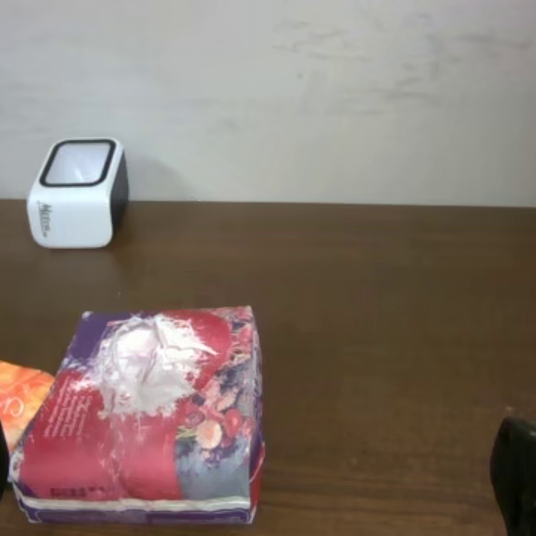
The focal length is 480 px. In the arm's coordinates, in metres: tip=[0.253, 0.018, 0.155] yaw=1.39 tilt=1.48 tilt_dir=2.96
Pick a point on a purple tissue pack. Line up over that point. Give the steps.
Purple tissue pack: at (151, 410)
Where the gripper would land: below the image
Offset right in the image ≈ -0.052 m
Offset up in the image ≈ 0.111 m
Image right, in the arm's axes = (cos(yaw), sin(yaw)) = (cos(1.39), sin(1.39)) = (0.180, 0.984)
Image up, in the arm's axes = (-sin(yaw), cos(yaw)) = (-0.984, 0.180)
Move = offset right * image right + offset up * image up = -0.052 * (0.180, 0.984) + 0.111 * (-0.984, 0.180) = (-0.119, -0.031) m
Goal = tip + move = (0.253, 0.018) + (-0.119, -0.031) = (0.134, -0.013) m
Distance to move = sqrt((-0.119)^2 + (-0.031)^2) = 0.123 m
Lined up before the move (within 0.02 m)? 0.123 >= 0.02, so no
